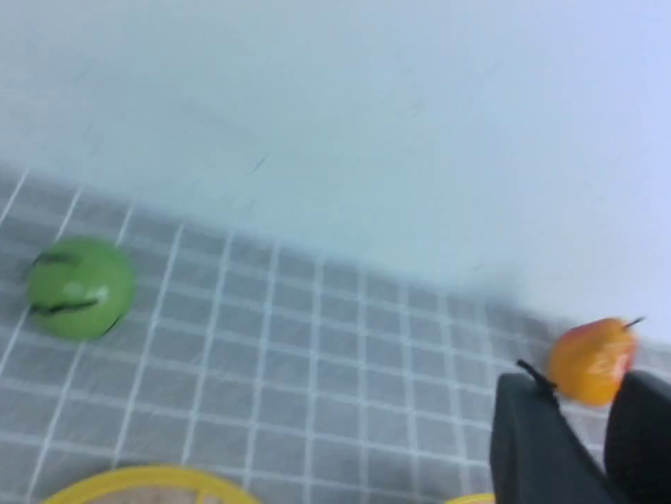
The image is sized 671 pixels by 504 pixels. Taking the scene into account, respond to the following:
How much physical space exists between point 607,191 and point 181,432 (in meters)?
0.436

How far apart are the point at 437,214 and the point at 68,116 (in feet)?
1.113

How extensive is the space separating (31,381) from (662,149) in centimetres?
54.8

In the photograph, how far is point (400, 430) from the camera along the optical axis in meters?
0.534

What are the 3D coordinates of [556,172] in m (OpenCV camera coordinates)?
(0.202, -0.072, 0.581)

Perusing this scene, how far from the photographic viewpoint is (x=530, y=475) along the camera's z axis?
8.6 centimetres

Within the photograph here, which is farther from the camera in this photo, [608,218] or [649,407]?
[608,218]

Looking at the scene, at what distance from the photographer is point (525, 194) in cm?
59.8

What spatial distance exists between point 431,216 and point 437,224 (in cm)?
1.2

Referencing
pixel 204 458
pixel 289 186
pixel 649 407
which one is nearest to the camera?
pixel 649 407

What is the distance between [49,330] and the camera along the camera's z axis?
44.5cm

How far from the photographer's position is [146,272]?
0.538m

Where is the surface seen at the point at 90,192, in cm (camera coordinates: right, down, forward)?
(-22.1, -5.3, 57.0)

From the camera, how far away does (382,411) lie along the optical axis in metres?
0.540

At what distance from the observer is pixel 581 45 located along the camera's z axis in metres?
0.492

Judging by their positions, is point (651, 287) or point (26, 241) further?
point (651, 287)

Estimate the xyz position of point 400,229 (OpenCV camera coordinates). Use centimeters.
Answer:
(6.4, -2.2, 62.5)

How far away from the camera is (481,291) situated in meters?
0.688

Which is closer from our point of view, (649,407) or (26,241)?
(649,407)

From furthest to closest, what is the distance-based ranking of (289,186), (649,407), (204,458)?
1. (289,186)
2. (204,458)
3. (649,407)

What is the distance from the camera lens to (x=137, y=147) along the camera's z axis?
0.546 metres

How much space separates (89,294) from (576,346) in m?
0.453

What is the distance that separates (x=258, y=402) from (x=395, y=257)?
0.225m
